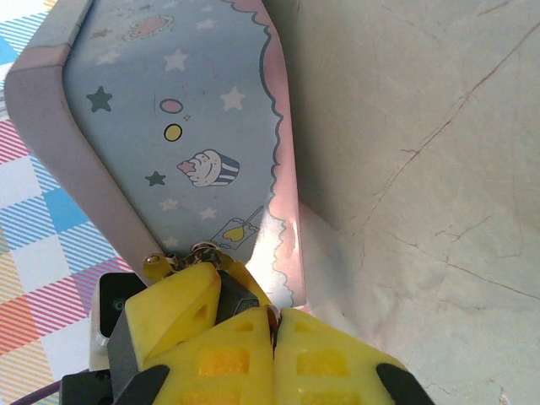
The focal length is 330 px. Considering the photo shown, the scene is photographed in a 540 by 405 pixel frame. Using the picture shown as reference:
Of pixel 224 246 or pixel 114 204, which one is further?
pixel 224 246

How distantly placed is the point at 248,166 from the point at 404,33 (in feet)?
0.202

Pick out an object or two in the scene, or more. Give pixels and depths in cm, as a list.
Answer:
- padlock (239, 295): 12.0 cm
- table (422, 169): 10.7 cm

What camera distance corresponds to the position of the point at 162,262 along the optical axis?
5.40 inches

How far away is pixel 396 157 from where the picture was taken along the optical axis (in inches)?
4.61

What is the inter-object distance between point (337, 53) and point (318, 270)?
17.8 centimetres

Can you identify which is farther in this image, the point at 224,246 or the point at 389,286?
the point at 389,286

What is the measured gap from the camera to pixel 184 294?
0.120m

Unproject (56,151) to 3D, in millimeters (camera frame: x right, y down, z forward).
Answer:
(-60, -15, 95)

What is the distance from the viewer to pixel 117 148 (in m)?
0.100

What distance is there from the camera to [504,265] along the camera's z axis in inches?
3.61

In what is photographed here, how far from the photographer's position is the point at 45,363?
606 millimetres

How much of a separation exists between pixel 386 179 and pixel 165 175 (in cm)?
8.2

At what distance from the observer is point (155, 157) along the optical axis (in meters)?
0.105

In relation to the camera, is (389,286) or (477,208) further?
(389,286)

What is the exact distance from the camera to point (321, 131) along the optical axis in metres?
0.166

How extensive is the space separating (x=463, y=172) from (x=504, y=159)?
13mm

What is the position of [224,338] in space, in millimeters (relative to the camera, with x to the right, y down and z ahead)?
(-9, 30, 74)
